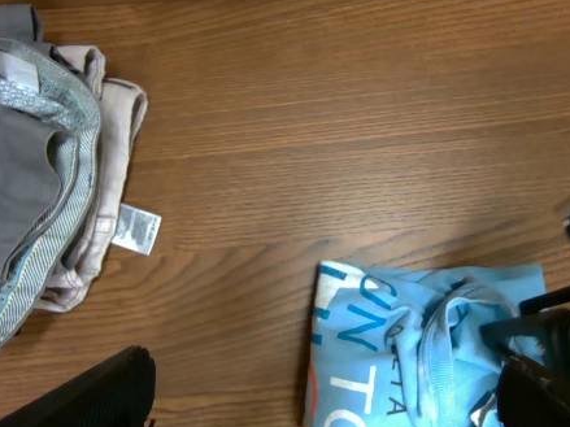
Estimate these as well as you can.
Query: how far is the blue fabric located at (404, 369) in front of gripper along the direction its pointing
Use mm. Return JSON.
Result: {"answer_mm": 157}
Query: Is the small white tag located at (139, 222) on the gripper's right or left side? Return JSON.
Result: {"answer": "left"}
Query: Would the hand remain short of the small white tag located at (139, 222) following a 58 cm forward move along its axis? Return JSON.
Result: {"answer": false}
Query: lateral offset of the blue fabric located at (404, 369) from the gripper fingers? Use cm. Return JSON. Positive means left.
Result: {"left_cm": -5}
